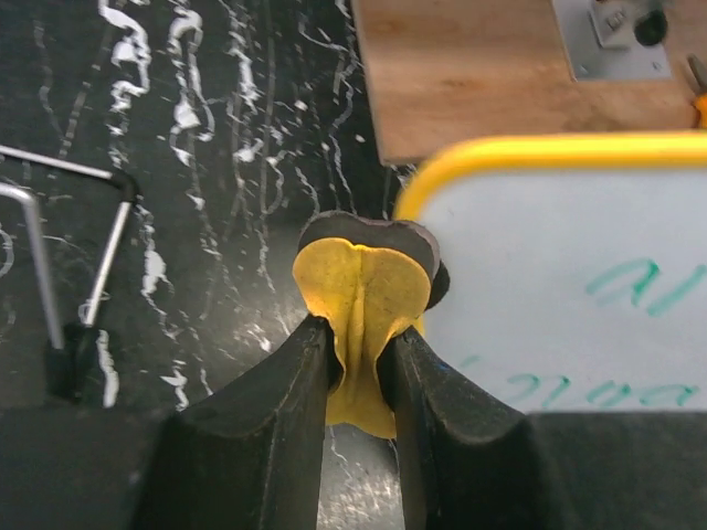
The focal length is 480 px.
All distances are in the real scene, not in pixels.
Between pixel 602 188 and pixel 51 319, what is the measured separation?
0.980 feet

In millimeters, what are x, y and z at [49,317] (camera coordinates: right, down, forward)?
(-180, 31, 285)

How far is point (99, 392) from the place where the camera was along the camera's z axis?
28.1 cm

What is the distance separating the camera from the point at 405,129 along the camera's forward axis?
34.7 cm

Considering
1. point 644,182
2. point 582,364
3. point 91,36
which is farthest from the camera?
point 91,36

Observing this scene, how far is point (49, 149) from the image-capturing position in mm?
308

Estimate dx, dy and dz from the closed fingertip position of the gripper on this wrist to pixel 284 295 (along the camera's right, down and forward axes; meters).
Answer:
(-0.046, 0.001, 0.165)

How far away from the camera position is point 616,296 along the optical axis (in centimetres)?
13.1

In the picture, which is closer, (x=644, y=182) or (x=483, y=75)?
(x=644, y=182)

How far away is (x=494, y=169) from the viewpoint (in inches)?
4.23

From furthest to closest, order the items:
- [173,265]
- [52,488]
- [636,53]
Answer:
[636,53] → [173,265] → [52,488]

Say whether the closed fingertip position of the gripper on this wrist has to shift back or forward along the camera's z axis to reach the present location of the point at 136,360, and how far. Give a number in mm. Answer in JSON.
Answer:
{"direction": "forward", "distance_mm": 139}

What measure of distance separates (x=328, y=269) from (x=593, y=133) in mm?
353

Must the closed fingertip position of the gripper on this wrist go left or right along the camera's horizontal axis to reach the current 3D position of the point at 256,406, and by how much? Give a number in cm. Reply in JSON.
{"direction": "left", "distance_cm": 1.8}

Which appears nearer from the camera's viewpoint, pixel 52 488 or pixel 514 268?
pixel 52 488

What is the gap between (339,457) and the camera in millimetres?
297

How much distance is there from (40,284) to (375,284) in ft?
0.846

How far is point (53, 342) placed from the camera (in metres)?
0.282

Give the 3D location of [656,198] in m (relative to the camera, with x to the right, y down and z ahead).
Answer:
(0.069, -0.015, 0.106)

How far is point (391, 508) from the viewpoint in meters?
0.295

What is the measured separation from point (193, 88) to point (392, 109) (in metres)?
0.141

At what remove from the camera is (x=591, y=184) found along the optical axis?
10.5 centimetres

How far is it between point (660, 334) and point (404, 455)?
9.0cm

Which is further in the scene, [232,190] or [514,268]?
[232,190]

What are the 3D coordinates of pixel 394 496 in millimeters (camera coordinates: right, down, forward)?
(26, 146, 297)

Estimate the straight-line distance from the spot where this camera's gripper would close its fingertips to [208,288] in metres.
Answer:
0.183

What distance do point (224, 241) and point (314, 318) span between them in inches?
7.64
